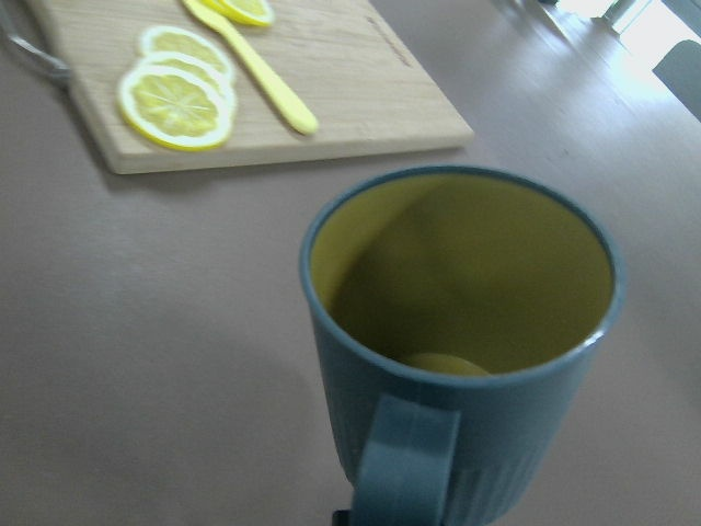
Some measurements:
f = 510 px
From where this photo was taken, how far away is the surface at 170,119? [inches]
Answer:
Approximately 11 in.
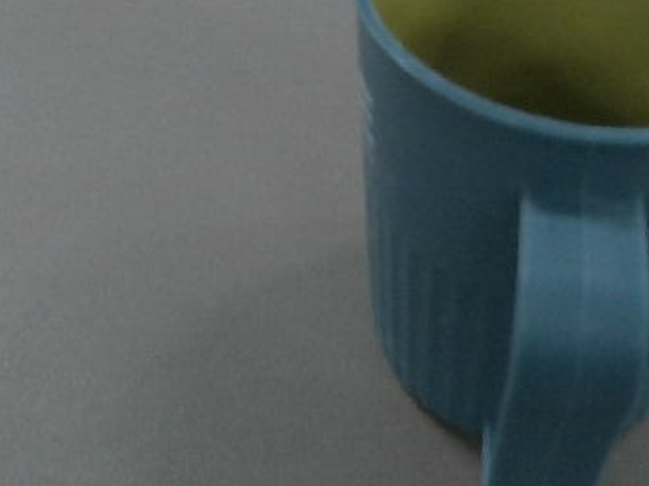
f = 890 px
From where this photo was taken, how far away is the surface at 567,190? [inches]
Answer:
Approximately 5 in.
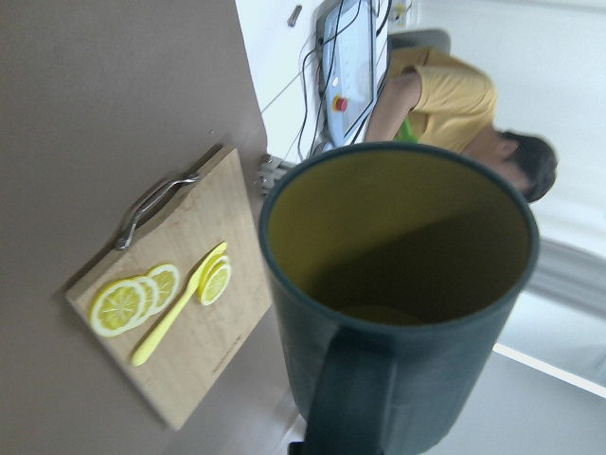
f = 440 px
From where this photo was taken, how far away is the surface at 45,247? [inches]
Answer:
Approximately 13 in.
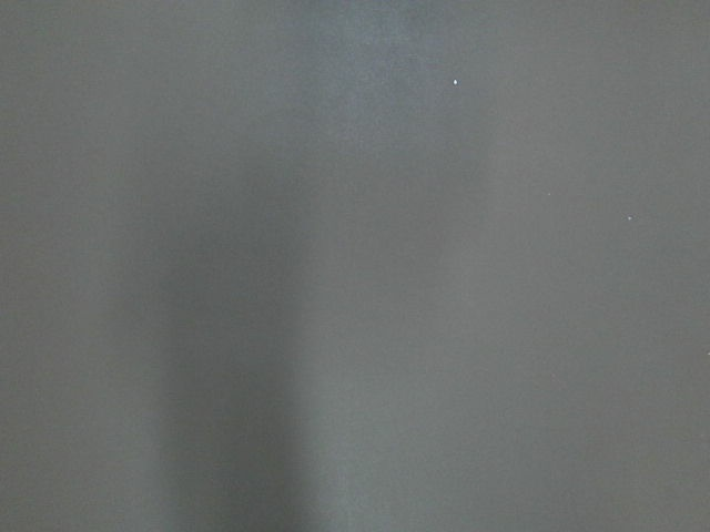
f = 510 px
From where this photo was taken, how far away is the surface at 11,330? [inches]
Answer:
Approximately 15 in.
